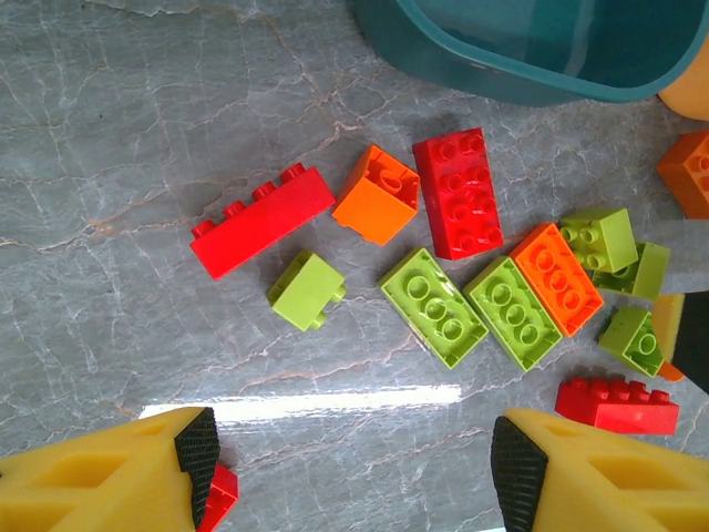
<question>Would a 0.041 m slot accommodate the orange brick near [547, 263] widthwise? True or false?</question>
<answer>True</answer>
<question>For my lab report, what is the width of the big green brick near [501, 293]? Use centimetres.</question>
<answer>3.4 cm</answer>
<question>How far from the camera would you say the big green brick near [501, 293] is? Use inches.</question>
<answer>9.9 in</answer>
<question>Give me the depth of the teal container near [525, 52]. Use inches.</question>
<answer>9.5 in</answer>
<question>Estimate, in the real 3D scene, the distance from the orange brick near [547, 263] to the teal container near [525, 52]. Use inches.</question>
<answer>4.7 in</answer>
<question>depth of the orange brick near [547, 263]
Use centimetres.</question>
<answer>25.3 cm</answer>
